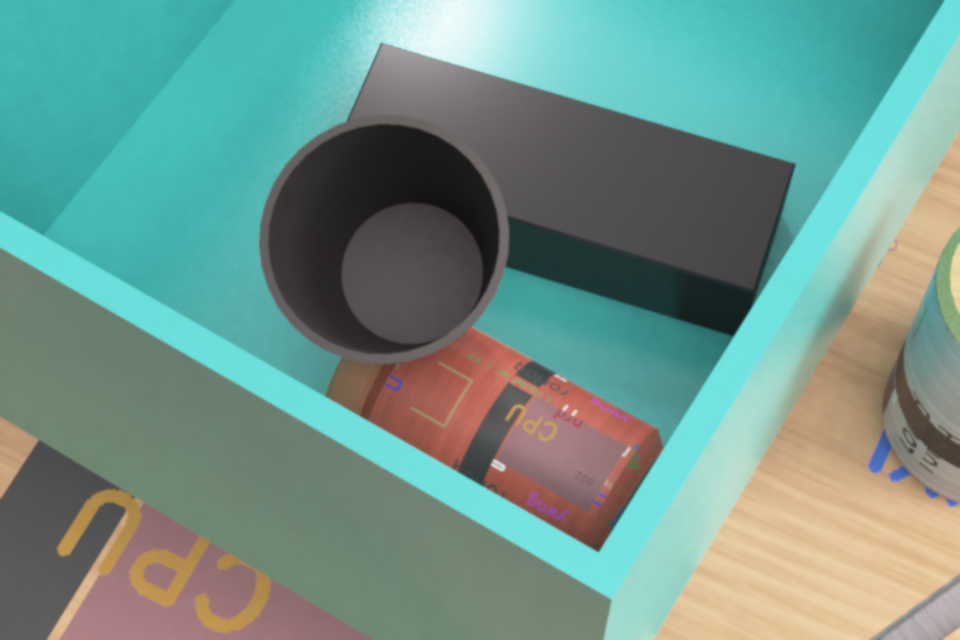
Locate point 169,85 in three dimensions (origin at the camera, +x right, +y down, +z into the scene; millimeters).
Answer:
(-129, -97, 883)

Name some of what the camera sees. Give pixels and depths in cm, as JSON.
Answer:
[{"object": "cup", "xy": [384, 239], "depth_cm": 76.0}, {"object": "jar", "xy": [510, 430], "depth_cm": 74.5}]

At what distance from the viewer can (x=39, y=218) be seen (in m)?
0.84

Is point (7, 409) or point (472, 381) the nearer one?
point (472, 381)

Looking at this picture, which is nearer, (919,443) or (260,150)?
(919,443)

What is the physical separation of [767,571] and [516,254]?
15.6 centimetres

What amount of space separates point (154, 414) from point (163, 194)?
17.5 centimetres

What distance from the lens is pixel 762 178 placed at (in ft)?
2.69

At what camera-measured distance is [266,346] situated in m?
0.83

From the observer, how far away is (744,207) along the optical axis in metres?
0.81

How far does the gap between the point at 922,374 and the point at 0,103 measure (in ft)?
1.13

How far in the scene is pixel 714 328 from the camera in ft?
2.73

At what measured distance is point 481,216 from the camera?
71.9cm

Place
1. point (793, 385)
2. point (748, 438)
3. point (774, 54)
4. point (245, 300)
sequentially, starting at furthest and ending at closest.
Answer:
point (774, 54), point (245, 300), point (793, 385), point (748, 438)

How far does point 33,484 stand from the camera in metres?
0.80

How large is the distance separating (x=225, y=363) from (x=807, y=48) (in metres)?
0.36

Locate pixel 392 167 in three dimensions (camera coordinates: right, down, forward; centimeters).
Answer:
(-3.0, -5.2, 72.5)

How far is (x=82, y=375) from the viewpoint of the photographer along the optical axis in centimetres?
71.5
